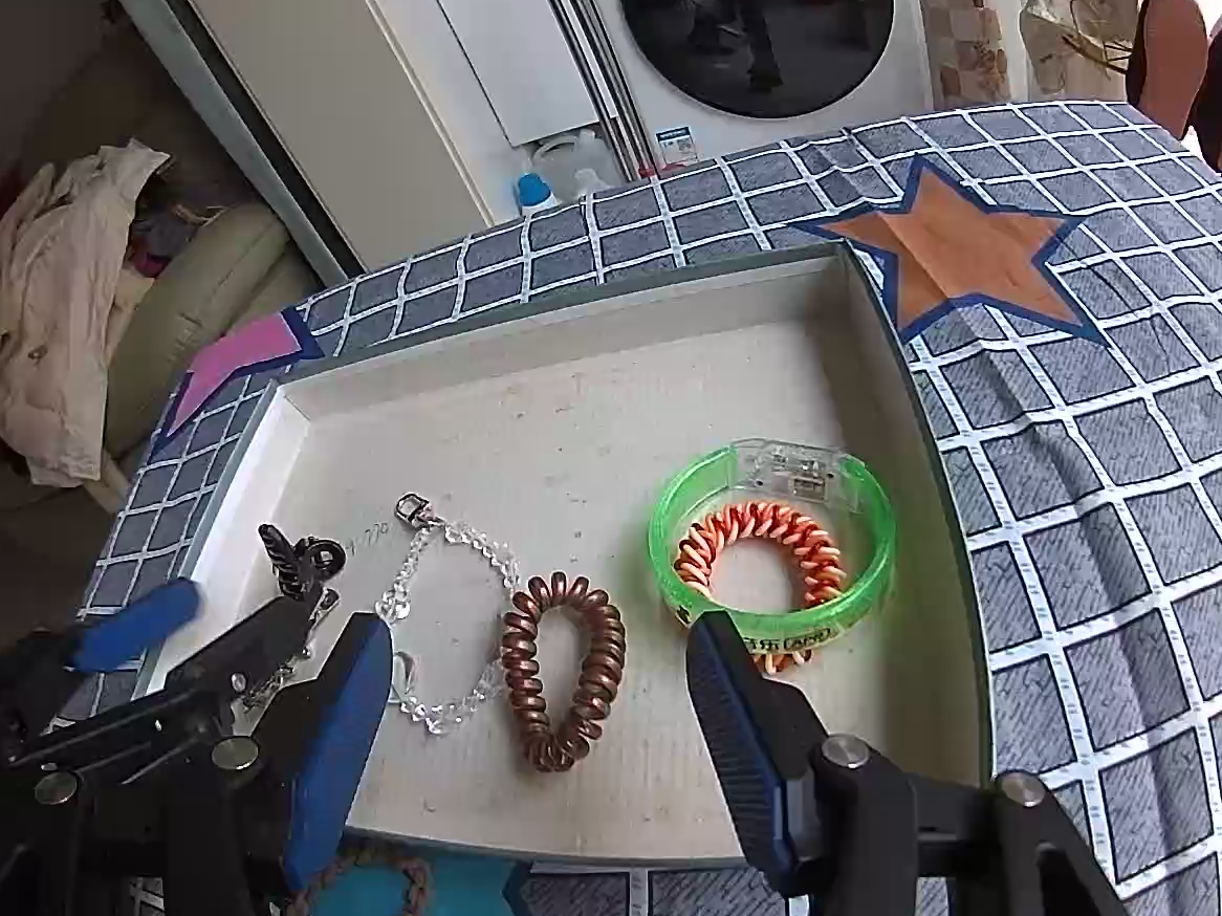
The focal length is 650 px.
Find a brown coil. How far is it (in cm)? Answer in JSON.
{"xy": [555, 749], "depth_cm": 16.9}
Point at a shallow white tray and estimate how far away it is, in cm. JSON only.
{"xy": [544, 428], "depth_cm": 26.7}
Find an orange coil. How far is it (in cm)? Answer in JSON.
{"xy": [777, 523], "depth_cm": 18.8}
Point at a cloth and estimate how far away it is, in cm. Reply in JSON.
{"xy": [26, 343], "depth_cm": 82.2}
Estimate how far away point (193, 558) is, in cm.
26.4
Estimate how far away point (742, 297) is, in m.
0.248
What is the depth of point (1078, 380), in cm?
17.7
